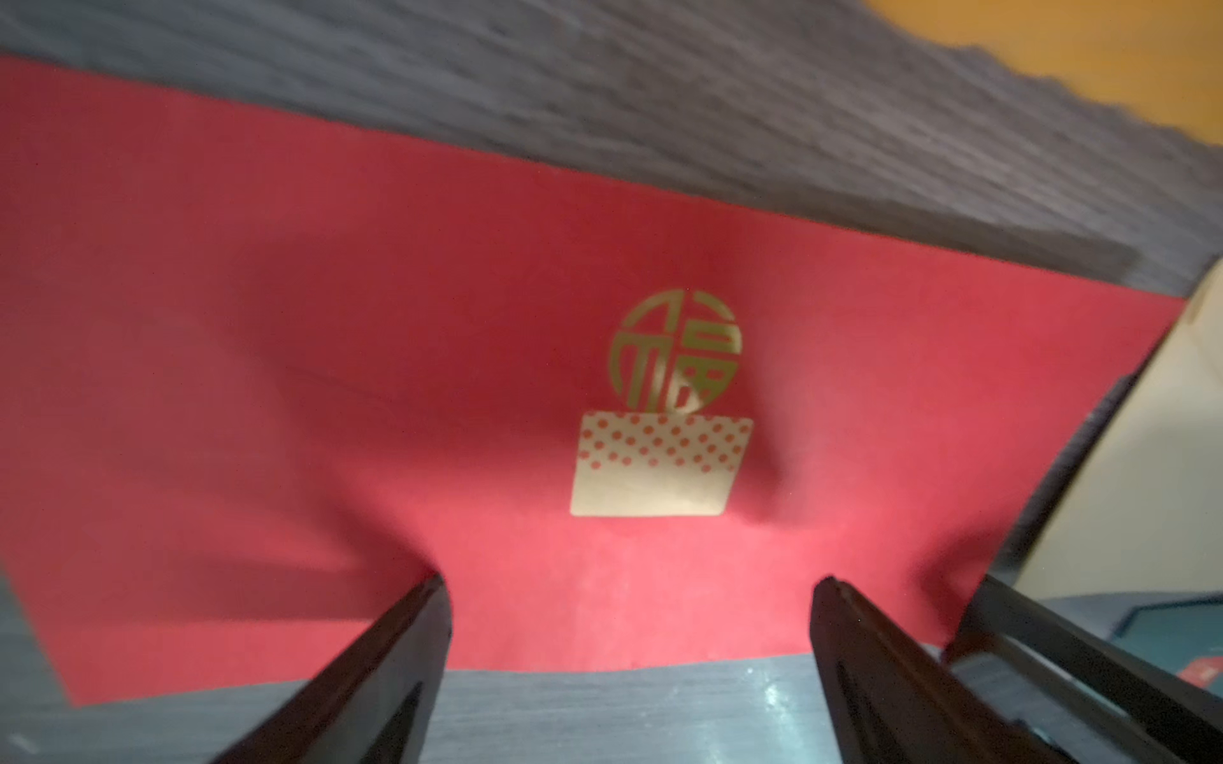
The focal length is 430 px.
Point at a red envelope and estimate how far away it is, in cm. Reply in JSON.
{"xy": [331, 343], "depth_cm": 6.6}
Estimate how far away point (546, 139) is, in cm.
6.2
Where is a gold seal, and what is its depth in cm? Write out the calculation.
Position in the image: (710, 337)
Endpoints: (610, 348), (740, 353)
Size in pixels = sqrt((740 - 610)**2 + (353 - 348)**2) = 130 px
Actual size ~ 2.5 cm
Depth = focal length * actual size / size in pixels = 430 * 2.5 / 130 = 8.3 cm
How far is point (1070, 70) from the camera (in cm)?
7.4
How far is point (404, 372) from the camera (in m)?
0.070
